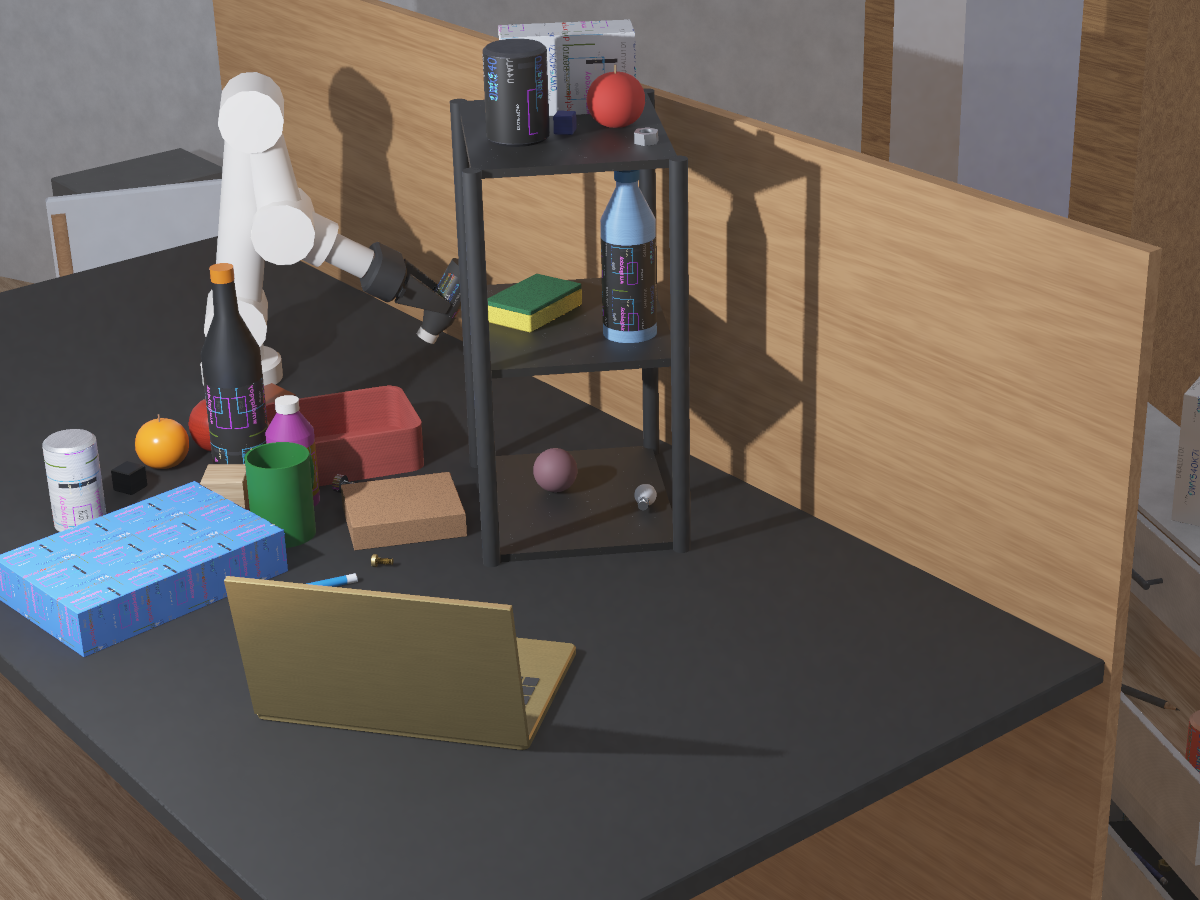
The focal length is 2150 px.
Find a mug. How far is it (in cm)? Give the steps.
Location: (283, 488)
Edges: (276, 442), (288, 547)
Size in pixels = sqrt((288 - 276)^2 + (547 - 442)^2) = 106 px
Actual size: about 13.5 cm
Depth = focal length * actual size / size in pixels = 2150 * 13.5 / 106 = 273.8 cm
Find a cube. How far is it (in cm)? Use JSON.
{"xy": [564, 122], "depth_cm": 252.3}
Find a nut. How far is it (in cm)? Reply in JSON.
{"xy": [646, 136], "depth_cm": 247.8}
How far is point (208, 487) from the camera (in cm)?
273.1
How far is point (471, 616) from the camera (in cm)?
215.5
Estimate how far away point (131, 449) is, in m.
2.952
